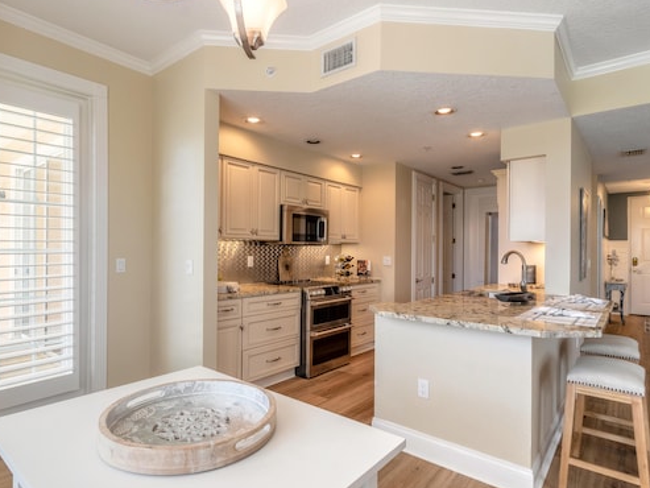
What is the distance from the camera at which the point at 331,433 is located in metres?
1.11

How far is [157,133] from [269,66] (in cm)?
109

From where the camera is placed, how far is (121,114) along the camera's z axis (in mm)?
2976

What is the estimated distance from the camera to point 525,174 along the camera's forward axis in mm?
3481

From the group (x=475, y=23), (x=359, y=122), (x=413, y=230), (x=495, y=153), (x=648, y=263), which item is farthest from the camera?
(x=648, y=263)

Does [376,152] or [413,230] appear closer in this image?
[376,152]

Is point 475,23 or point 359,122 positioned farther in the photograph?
point 359,122

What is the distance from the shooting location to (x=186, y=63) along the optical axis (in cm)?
286

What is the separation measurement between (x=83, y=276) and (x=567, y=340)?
364 centimetres

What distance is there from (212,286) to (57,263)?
106cm

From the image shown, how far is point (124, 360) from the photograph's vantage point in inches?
117

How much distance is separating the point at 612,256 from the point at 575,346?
5.26 metres

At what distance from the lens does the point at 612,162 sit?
15.5 ft

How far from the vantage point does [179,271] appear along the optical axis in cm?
288

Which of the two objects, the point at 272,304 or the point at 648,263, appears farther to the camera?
the point at 648,263

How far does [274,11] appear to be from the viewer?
1568 millimetres

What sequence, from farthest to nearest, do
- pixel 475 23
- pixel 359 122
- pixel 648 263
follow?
pixel 648 263 > pixel 359 122 > pixel 475 23

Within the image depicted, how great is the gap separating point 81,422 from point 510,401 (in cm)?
199

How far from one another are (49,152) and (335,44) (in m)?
2.08

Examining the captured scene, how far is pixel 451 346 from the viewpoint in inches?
90.1

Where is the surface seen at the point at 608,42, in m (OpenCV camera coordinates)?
(1.92, -1.36, 2.67)

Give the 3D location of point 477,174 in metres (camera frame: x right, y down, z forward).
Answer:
(2.23, -1.01, 5.71)

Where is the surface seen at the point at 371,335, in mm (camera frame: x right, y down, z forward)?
(557, 1113, 4724)
